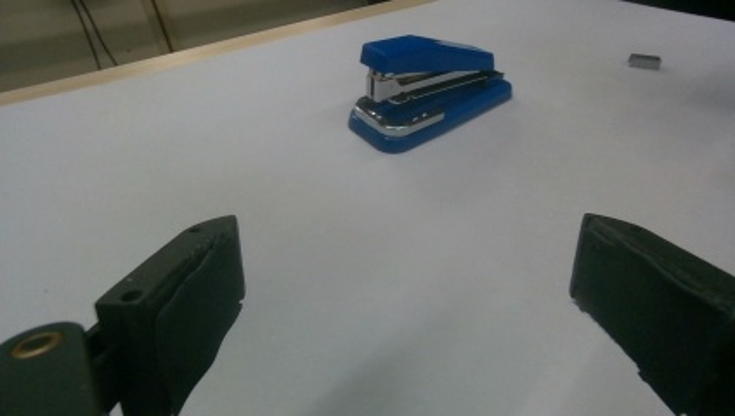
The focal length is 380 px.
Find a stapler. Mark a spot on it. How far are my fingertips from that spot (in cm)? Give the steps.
Where the fingertips would meet: at (399, 233), depth ≈ 11.4 cm
Stapler: at (437, 84), depth ≈ 26.7 cm
Ahead = object depth - fingertip depth = 26.7 - 11.4 = 15.3 cm
Right of the fingertips ≈ 4.0 cm
Down from the fingertips ≈ -9.6 cm
Total distance = sqrt(ahead^2 + right^2 + down^2) = sqrt(15.3^2 + 4.0^2 + (-9.6)^2) = 18.5 cm
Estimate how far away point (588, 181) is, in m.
0.23
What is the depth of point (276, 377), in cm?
14.7
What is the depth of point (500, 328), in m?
0.16
